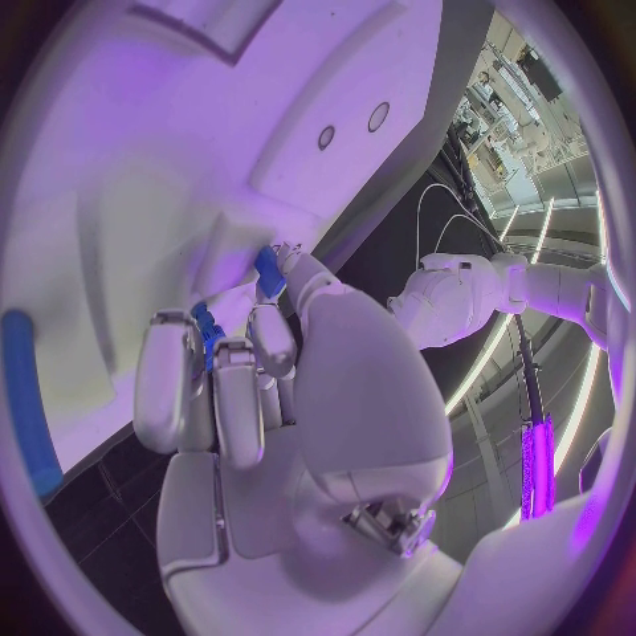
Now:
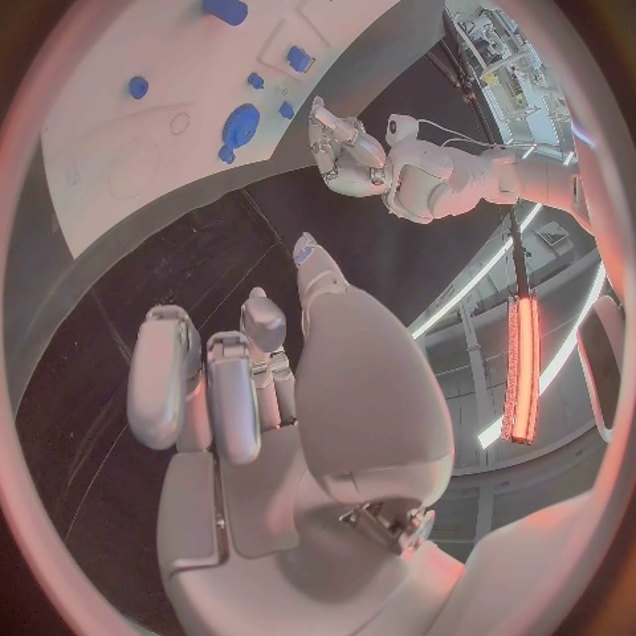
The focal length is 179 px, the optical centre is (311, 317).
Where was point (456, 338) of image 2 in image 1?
[463, 429]
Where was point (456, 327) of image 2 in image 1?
[462, 418]
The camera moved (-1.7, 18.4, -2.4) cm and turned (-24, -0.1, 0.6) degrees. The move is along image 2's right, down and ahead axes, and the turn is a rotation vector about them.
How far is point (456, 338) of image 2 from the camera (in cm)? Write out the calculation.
Same point in image 1: (463, 429)
Lens distortion: too large to triangulate
Depth by eye ≈ 254.1 cm
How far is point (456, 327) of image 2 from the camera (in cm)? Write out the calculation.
Same point in image 1: (462, 418)
Lens distortion: too large to triangulate
Depth by eye ≈ 265.0 cm
